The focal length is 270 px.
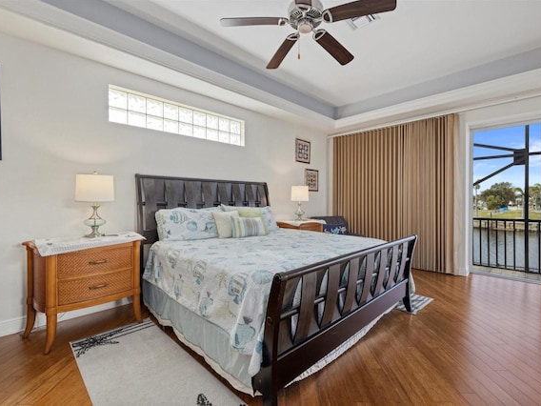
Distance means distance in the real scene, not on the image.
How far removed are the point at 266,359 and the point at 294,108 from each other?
11.9ft

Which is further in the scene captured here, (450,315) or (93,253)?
(450,315)

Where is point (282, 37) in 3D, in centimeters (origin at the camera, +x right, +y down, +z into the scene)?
(13, -183, 298)

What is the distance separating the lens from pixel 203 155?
11.9 feet

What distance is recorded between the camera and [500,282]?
11.8 feet

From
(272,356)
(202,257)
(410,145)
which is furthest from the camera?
(410,145)

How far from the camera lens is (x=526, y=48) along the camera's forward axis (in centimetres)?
309

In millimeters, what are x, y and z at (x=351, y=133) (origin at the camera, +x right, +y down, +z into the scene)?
(1597, -1352, 5240)

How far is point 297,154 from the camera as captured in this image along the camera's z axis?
4968 millimetres

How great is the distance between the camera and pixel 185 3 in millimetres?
2466

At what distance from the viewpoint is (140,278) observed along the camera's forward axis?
9.08 ft

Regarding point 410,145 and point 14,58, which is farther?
point 410,145

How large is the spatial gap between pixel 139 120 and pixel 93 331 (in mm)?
2185

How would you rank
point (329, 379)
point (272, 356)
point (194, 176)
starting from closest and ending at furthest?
point (272, 356)
point (329, 379)
point (194, 176)

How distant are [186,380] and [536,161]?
4902 mm

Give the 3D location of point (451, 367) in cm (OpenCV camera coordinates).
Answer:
(123, 112, 180)

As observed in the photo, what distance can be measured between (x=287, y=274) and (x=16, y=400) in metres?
1.70

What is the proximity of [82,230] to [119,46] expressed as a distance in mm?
1754

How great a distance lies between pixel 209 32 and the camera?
9.58 ft

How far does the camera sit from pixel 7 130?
229cm

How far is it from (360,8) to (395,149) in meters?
3.17

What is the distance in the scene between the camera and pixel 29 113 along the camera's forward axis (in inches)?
94.1
